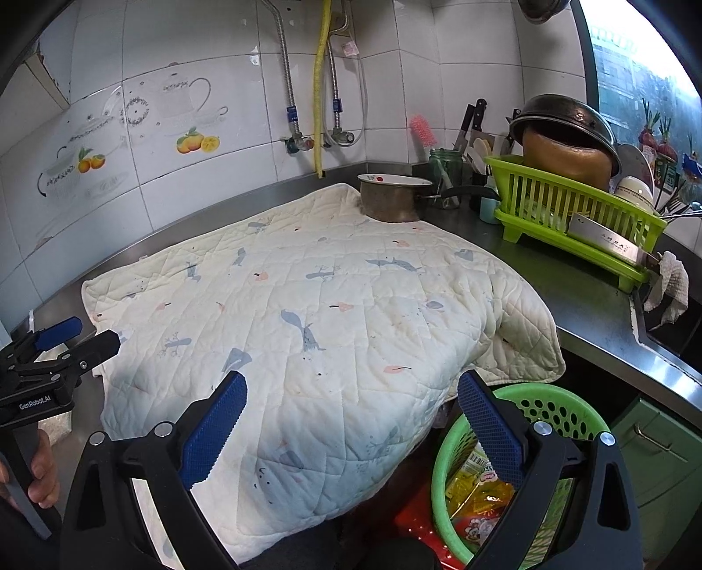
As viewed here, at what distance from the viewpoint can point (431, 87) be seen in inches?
24.40

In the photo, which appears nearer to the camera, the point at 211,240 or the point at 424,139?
the point at 211,240

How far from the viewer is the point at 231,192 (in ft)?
1.807

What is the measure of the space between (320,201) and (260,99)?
1.051 ft

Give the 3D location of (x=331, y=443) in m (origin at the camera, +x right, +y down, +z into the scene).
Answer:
(-0.017, 0.129, 0.216)

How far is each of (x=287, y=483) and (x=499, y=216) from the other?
58.4 centimetres

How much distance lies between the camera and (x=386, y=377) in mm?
269

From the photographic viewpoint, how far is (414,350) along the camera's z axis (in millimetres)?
296

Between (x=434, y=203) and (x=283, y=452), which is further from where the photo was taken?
(x=434, y=203)

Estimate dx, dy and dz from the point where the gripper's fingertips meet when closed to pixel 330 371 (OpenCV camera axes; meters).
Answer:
(-0.022, 0.042, 0.154)

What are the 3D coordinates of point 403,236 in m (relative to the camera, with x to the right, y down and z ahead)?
(0.110, -0.127, 0.541)

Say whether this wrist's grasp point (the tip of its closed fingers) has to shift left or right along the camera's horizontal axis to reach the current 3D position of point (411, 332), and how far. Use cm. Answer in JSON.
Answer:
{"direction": "right", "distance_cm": 7.3}

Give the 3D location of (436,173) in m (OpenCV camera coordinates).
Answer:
(0.243, -0.350, 0.675)

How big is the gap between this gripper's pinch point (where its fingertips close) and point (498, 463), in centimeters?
8.1

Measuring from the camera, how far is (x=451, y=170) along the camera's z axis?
2.156 ft

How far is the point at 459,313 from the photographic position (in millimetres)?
336

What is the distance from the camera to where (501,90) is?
526 mm

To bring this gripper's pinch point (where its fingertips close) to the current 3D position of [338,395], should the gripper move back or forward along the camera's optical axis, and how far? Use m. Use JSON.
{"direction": "forward", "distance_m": 0.127}

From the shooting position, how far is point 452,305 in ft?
1.145

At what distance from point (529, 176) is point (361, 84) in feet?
1.793

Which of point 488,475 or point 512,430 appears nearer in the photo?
point 512,430

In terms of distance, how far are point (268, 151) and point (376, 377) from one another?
576 mm

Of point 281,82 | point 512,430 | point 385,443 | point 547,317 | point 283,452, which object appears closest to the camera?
point 512,430

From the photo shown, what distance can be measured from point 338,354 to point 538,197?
47.8 cm

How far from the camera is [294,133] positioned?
565 mm

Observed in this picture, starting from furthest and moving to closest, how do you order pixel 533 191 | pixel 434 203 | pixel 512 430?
pixel 434 203
pixel 533 191
pixel 512 430

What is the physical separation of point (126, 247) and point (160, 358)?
0.294 metres
